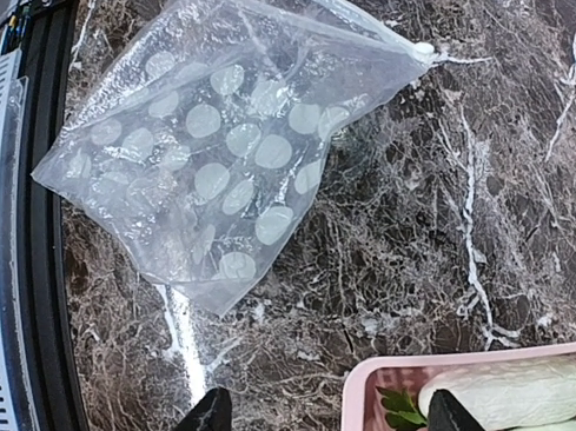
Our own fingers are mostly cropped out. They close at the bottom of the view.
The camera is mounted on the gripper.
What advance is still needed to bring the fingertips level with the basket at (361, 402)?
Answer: 2.5 inches
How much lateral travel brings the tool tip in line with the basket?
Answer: Right: 0.6 inches
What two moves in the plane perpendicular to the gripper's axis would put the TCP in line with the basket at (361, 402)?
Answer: Right: 0.6 inches; down: 3.2 inches
